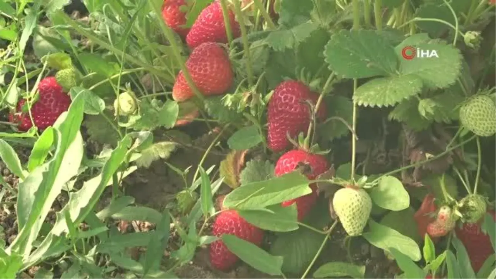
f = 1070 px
Please give distance of the point at (x=97, y=140) from the green leaf seen at (x=49, y=176). Answer in centimetres. -> 13.7 centimeters
how far away is the green strawberry seen at (x=352, y=209) from the camera in this shot
Answer in centimetres. -> 57.8 centimeters
i need the depth for the ripe red strawberry seen at (x=289, y=113)
Answer in centimetres. -> 62.9 centimeters
